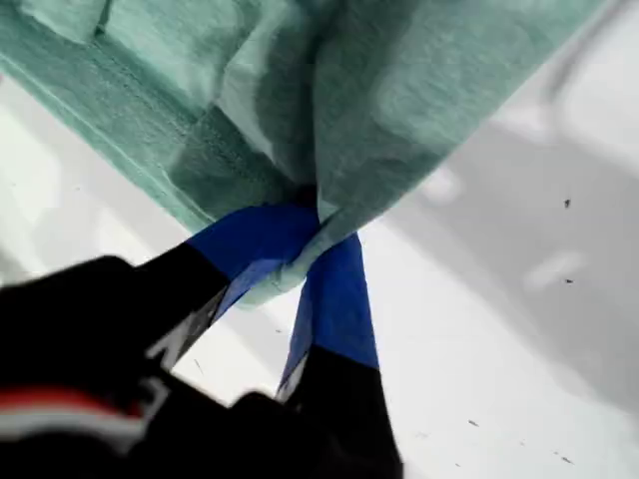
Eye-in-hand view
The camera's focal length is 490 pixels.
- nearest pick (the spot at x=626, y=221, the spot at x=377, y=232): The spot at x=626, y=221.
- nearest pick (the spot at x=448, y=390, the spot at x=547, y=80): The spot at x=547, y=80.
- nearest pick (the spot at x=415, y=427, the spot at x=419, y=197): The spot at x=419, y=197.
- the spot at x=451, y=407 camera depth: 8.4 inches.
